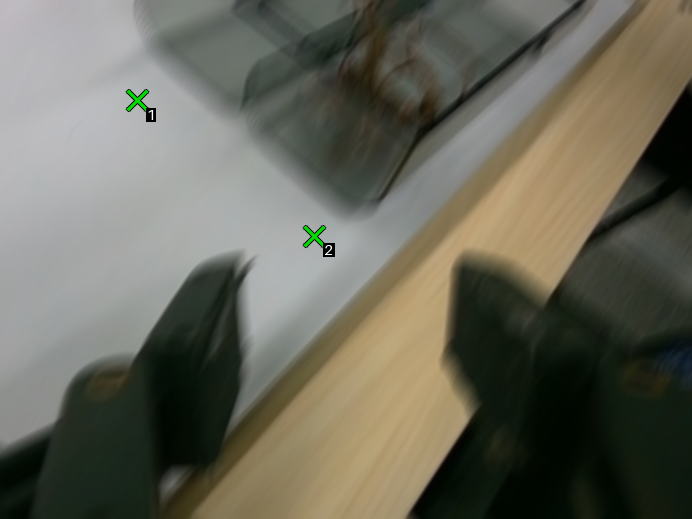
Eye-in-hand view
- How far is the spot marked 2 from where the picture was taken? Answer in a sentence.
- It's about 0.162 m away.
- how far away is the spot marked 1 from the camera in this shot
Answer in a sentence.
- It's 0.170 m away.
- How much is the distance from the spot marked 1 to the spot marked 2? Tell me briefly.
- Straight line: 0.085 m.
